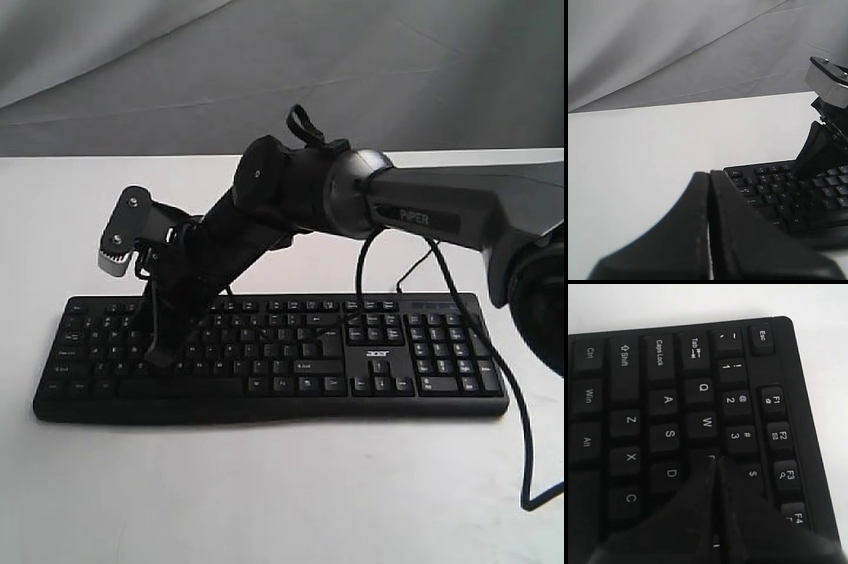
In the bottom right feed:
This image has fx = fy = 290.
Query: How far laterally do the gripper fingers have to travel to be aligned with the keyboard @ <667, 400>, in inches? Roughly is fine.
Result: Left: 1 in
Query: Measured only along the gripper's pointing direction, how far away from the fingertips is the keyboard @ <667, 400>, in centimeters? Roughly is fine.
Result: Roughly 4 cm
